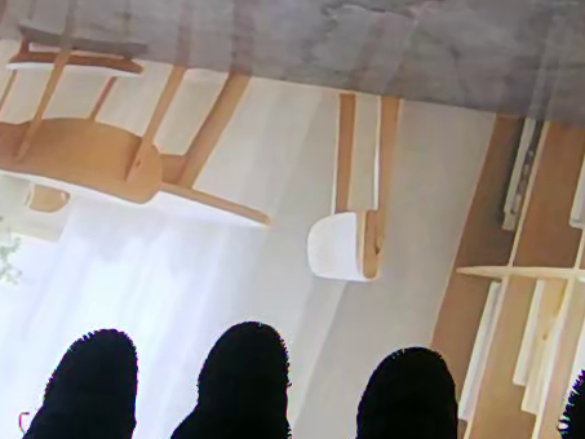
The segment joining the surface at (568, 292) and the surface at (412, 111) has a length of sixteen centimetres.
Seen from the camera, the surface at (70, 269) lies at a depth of fifty-three centimetres.
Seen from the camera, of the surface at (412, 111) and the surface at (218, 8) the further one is the surface at (412, 111).
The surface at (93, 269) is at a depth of fifty-two centimetres.
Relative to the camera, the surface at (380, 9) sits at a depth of thirty-six centimetres.
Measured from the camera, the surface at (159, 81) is fifty-seven centimetres away.
